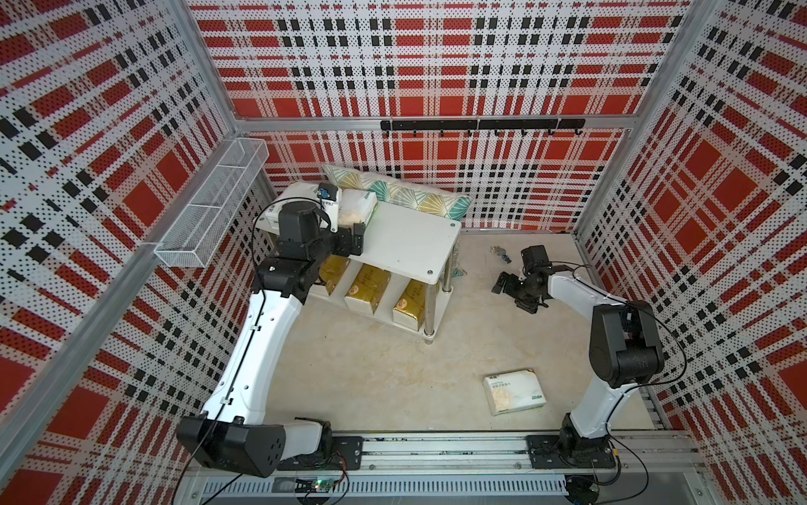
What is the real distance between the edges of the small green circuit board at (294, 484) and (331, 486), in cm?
10.8
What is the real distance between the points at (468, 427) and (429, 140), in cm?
84.1
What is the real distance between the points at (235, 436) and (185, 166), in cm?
67.2
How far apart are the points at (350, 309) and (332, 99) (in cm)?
60.9
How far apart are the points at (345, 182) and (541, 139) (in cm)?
63.1
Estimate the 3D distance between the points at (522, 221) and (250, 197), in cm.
101.9
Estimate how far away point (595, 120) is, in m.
0.917
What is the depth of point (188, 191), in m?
0.734
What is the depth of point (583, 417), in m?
0.626
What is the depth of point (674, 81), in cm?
81.3
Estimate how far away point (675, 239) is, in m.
0.814
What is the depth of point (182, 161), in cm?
73.6
